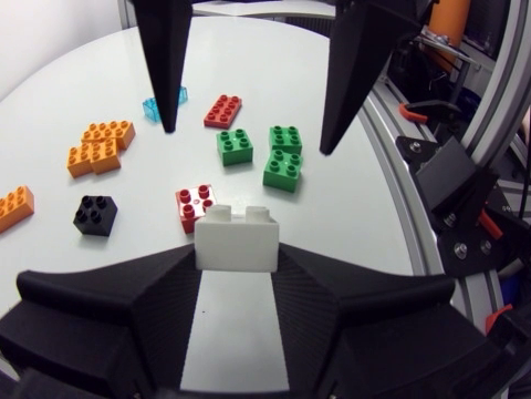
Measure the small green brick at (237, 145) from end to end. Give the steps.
Actual size ≈ 3.3 cm
Edge pixels: (218, 149), (250, 144)
Size in pixels = √((250 − 218)² + (149 − 144)²) = 32 px
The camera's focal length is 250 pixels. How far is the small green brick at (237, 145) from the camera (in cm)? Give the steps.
Depth = focal length × actual size ÷ size in pixels = 250 × 3.3 ÷ 32 = 25.8 cm
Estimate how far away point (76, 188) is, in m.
0.237
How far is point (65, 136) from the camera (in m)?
0.306
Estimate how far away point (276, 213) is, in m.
0.216
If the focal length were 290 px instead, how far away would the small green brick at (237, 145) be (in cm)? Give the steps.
Depth = focal length × actual size ÷ size in pixels = 290 × 3.3 ÷ 32 = 29.9 cm
